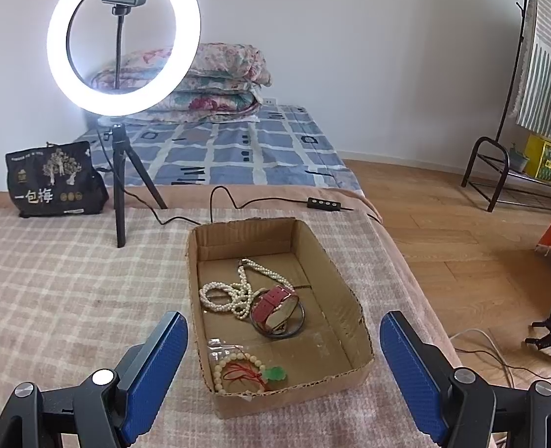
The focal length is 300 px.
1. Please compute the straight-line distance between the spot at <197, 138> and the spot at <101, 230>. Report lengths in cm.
Looks like 58.2cm.
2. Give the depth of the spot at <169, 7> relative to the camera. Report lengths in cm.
It's roughly 31.8cm from the lens.
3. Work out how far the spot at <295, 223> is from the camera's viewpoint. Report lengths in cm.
I'd say 45.4cm.
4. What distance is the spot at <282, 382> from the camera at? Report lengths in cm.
I'd estimate 28.8cm.
